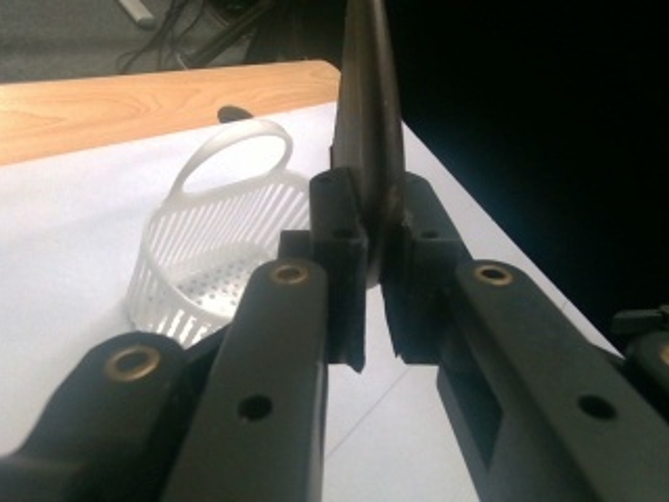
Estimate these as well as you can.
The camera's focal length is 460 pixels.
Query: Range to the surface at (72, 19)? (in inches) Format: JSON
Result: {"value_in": 54.6}
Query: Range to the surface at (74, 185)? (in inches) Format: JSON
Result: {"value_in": 13.3}
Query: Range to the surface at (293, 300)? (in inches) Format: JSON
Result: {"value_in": 2.9}
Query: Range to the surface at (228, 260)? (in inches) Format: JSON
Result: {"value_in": 14.3}
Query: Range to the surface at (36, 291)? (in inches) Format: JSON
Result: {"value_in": 11.2}
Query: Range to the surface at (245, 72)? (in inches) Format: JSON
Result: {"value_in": 22.3}
